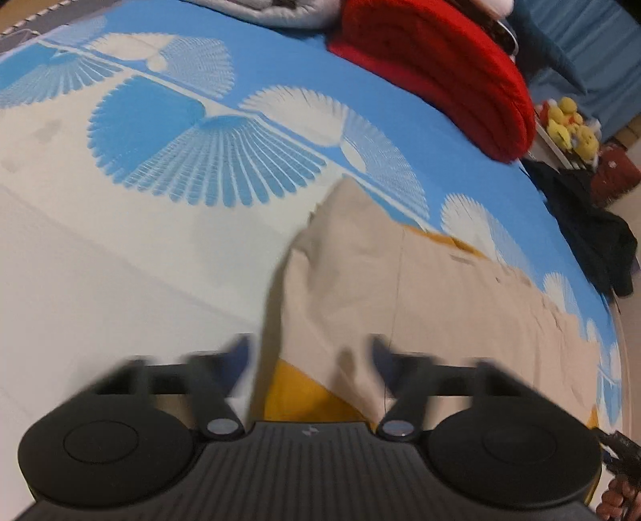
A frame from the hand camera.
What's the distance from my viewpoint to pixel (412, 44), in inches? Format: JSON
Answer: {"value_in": 18.8}
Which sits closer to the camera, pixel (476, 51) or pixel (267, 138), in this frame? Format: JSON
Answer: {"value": "pixel (267, 138)"}
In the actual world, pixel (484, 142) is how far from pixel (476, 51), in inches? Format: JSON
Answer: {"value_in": 9.8}
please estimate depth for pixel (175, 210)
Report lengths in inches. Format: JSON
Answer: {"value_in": 8.6}
